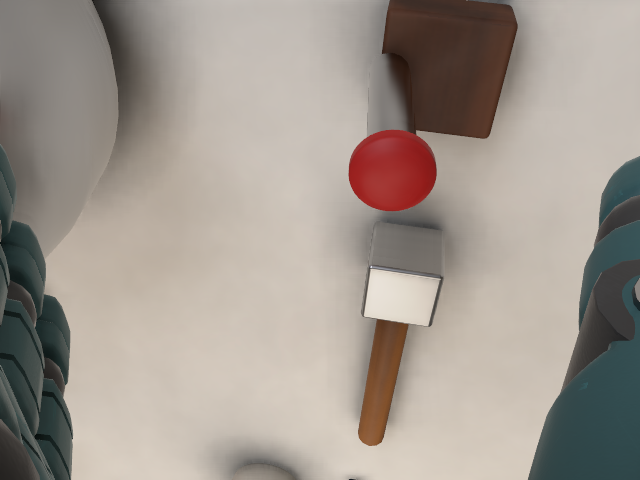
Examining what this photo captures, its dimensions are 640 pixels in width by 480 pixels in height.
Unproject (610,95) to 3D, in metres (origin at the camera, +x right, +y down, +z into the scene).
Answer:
(0.151, -0.075, 0.315)

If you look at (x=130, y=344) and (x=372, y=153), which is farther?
(x=130, y=344)

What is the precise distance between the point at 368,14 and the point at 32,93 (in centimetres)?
16.5

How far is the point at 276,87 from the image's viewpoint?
1.119 ft

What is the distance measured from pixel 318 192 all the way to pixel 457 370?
7.24 inches

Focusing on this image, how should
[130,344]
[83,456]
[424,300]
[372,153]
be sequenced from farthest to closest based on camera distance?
[83,456] > [130,344] > [424,300] > [372,153]

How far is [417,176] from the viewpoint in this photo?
21.3 cm

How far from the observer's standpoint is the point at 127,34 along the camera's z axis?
33.6cm

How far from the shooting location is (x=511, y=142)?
0.34m

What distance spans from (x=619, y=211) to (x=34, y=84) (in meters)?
0.22

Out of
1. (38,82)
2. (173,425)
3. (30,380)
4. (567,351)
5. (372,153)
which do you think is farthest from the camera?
(173,425)

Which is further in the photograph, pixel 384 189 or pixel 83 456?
pixel 83 456

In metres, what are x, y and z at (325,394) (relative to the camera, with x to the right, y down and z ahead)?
(0.005, 0.128, 0.500)

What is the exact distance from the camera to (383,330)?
0.41m

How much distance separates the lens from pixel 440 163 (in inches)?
13.94

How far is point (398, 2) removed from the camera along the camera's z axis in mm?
285

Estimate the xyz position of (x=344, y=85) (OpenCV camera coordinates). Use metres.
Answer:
(0.014, -0.085, 0.334)

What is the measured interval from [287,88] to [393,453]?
0.35 meters

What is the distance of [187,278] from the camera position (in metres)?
0.44

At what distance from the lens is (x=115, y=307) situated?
0.48 m

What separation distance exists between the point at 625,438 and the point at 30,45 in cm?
24.8

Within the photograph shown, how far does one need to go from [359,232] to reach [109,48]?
183 mm

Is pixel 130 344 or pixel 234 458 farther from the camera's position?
pixel 234 458
